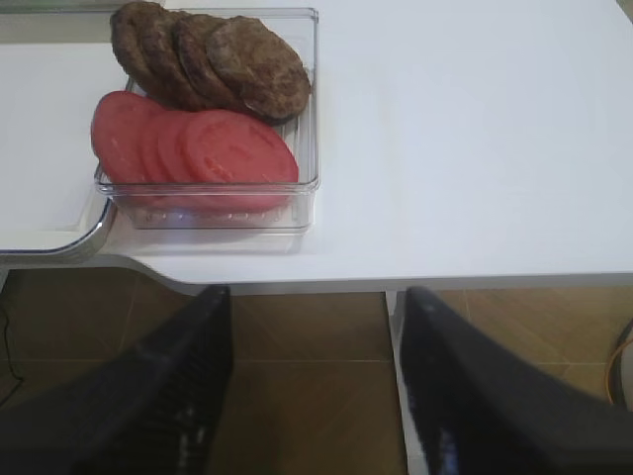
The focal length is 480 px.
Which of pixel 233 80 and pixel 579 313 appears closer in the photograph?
pixel 233 80

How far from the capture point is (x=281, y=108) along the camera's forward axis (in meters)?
0.352

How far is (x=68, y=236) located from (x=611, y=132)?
399 millimetres

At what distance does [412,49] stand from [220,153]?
226 mm

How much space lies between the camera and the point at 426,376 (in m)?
0.101

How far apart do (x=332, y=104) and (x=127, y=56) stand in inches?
6.25

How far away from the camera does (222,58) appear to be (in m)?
0.336

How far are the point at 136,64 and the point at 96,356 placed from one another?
100.3cm

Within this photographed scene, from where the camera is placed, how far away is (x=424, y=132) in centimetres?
38.1

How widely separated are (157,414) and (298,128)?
32.4 cm

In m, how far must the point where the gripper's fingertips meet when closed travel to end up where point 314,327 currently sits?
1.129

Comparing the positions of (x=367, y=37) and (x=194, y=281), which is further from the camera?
(x=367, y=37)

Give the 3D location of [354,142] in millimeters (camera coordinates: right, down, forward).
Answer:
(27, -62, 375)

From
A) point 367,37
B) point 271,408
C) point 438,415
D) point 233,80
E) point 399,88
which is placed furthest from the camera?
point 271,408

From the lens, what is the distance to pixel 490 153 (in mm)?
368

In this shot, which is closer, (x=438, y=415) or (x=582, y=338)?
(x=438, y=415)

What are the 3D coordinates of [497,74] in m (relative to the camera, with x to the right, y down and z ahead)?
(0.154, -0.128, 0.423)

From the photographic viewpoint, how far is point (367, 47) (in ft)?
1.462

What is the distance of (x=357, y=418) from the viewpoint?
3.592 feet

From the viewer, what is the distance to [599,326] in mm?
1216

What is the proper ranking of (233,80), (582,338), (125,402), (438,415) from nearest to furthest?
(125,402)
(438,415)
(233,80)
(582,338)

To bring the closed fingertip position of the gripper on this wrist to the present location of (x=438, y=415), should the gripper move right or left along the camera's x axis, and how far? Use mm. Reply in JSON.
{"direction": "right", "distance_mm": 23}

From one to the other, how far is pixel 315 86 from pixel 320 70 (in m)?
0.032

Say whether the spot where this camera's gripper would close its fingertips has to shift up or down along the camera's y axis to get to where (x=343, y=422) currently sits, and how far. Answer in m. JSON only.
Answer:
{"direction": "down", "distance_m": 0.424}

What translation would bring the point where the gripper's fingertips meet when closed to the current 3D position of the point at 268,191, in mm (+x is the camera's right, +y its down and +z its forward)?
(-30, -43, 163)

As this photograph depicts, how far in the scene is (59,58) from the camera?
1.416 ft

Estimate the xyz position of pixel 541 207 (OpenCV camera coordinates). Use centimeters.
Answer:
(15.4, -1.0, 33.8)
